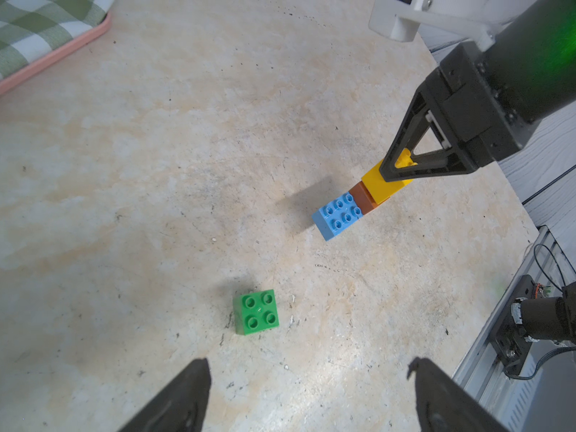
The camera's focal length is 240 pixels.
(1) How much more distant from the viewpoint is the spot at pixel <399, 249> than the spot at pixel <383, 412> in cm?
Solution: 9 cm.
(2) So how far away from us is the spot at pixel <67, 202> in this picture in cm?
Solution: 22 cm.
(3) need distance the spot at pixel <67, 202> to the spot at pixel <399, 249>
(in cm)
Solution: 38 cm.
(4) Tell me how far it is between the spot at pixel <30, 42> and the spot at pixel <57, 308>. (in cm)
Solution: 22 cm.
(5) What's the distance between the spot at pixel <153, 280> and the spot at pixel <383, 412> in cm?
Solution: 28 cm.
(6) Does the spot at pixel <57, 308> fall at a range of less than 40 cm from the camera? Answer yes or no.
Solution: Yes.
(7) the spot at pixel <153, 280> vs the spot at pixel <233, 115>, which is further away
Solution: The spot at pixel <233, 115>.
